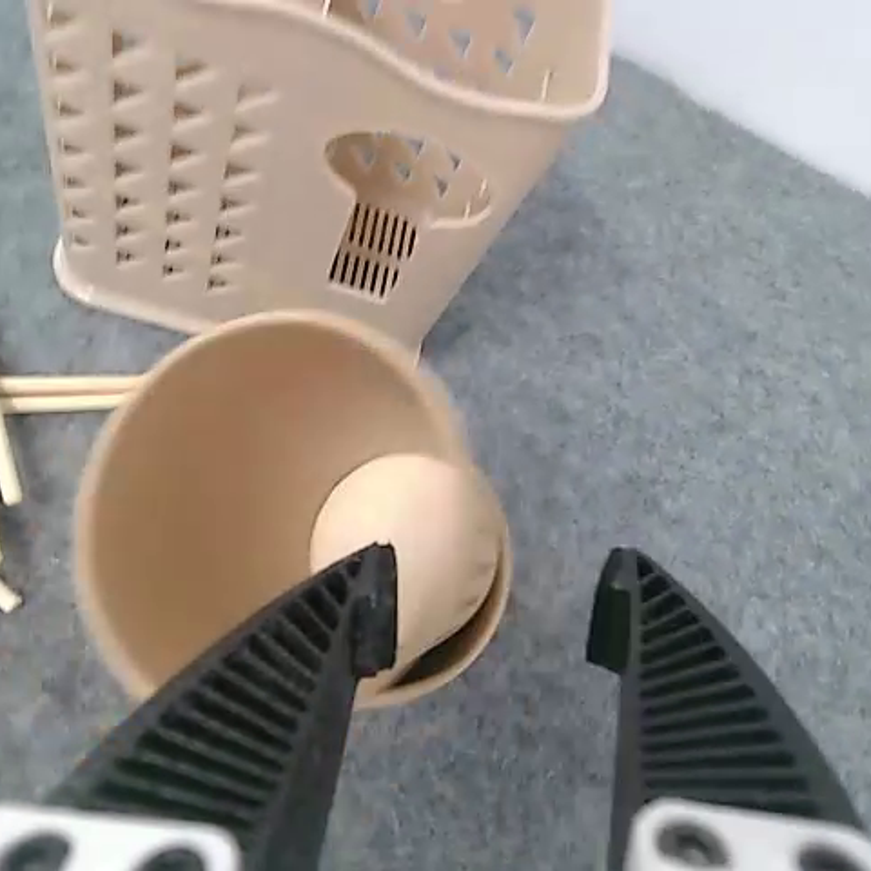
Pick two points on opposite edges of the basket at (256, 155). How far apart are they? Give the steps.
Physical size ≈ 14.7 cm
Opposite edges: (53, 174), (541, 174)
Size in pixels = 541 − 53 = 488 px
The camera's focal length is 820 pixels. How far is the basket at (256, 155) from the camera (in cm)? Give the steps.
Depth = focal length × physical size / size in pixels = 820 × 14.7 / 488 = 24.7 cm
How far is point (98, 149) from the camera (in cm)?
23.5
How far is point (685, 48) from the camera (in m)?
0.474
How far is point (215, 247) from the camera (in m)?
0.270
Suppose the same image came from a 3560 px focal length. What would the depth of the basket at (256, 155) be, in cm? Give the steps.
Depth = focal length × physical size / size in pixels = 3560 × 14.7 / 488 = 107.2 cm
